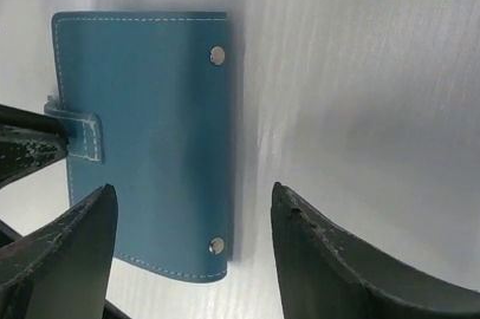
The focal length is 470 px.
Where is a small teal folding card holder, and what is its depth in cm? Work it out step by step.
Position in the image: (141, 105)
Edges: (138, 13), (138, 265)
Apparent span = 265 − 13 = 252 px
Real span ≈ 10.0 cm
Distance from the camera = focal length × real span / apparent span = 470 × 10.0 / 252 = 18.7 cm
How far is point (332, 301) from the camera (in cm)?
8.2
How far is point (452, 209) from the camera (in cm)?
13.7
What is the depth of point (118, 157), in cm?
18.3
